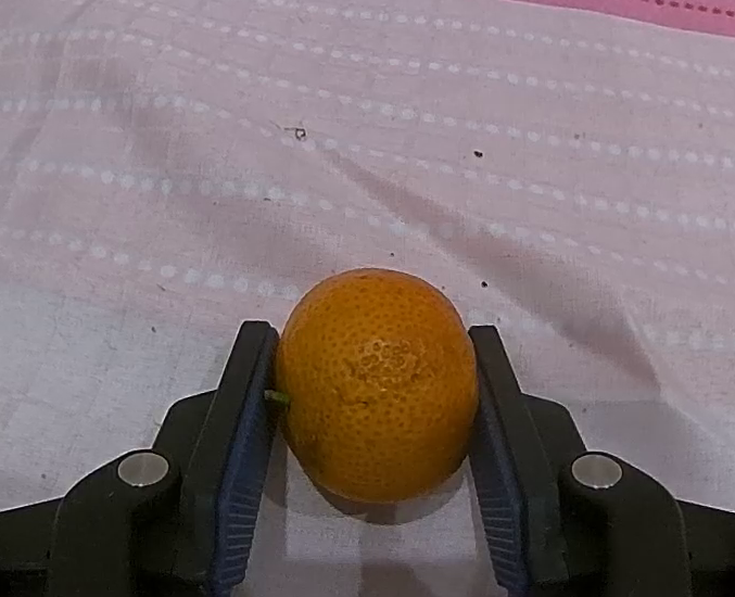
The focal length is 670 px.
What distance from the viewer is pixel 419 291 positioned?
10.5 centimetres

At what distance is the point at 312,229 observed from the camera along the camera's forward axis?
14.5 centimetres

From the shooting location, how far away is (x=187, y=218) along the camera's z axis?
0.14 m

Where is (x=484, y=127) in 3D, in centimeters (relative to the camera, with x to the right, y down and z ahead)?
(3.0, -4.2, 16.2)

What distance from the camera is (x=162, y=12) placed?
0.18 metres

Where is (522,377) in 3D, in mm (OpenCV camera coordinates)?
(30, 16, 130)

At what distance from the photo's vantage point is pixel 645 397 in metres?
0.13

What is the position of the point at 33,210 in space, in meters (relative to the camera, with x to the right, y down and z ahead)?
(-0.079, -0.018, 0.143)

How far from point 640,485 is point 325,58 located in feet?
0.45

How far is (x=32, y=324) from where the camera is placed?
13.1cm

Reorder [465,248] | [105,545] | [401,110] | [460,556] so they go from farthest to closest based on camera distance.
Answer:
[401,110], [465,248], [460,556], [105,545]

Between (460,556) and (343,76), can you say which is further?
(343,76)

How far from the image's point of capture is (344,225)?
0.14 meters

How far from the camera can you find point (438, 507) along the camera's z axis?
11.8 centimetres

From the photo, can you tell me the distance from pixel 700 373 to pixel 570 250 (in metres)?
0.04

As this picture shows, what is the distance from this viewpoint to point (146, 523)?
76 millimetres

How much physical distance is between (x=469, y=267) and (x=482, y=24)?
84mm

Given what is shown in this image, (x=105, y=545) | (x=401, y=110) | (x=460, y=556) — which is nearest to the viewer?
(x=105, y=545)

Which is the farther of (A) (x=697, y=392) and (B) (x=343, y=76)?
(B) (x=343, y=76)

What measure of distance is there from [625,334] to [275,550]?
8.2 cm

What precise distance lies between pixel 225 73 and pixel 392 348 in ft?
0.34

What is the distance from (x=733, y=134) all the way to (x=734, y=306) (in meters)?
0.06

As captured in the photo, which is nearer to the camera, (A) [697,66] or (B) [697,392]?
(B) [697,392]
